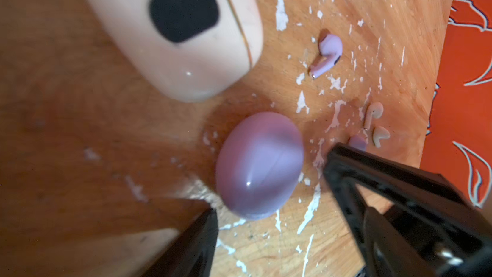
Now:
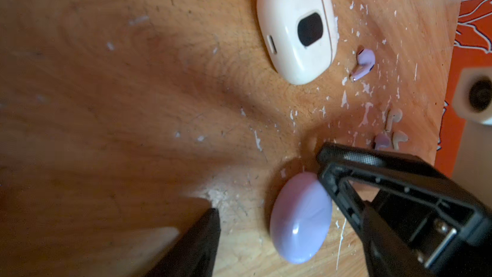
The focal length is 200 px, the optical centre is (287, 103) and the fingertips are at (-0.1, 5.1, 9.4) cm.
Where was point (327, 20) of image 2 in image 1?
out of view
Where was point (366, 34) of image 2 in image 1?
[333, 14]
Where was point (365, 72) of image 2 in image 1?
[330, 65]
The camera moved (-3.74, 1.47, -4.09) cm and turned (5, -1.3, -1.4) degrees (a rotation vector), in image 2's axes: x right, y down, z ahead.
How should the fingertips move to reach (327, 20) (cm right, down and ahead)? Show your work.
In image 1: out of view, so can't triangulate
Depth ≈ 10.9 cm
Right of the camera ≈ 2.1 cm
Down from the camera ≈ -4.3 cm
Offset = (right, down, depth) - fingertips = (2.1, -4.3, 10.9) - (-0.1, 5.1, 9.4) = (2.2, -9.4, 1.5) cm
Between the fingers? no
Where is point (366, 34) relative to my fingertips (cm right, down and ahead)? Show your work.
In image 1: (333, 14)
Lens distortion: small
With the camera's turn undone = (333, 14) rotated by (-5, 1.3, 1.4) degrees = (338, 35)
Shift in x = 338 - 366 = -28 px
Pixels from centre = 338 - 287 = 51 px
Depth = (focal length * move right - pixels from centre * move ahead) / shift = (200 * (-3.74) - 51 * (-4.09)) / (-28) = (-748 - (-208.59)) / (-28) = -539.41 / (-28) = 19.3 cm
Right of the camera ≈ 7.5 cm
Down from the camera ≈ -6.2 cm
Offset = (right, down, depth) - fingertips = (7.5, -6.2, 19.3) - (-0.1, 5.1, 9.4) = (7.6, -11.3, 9.9) cm
Between the fingers? no
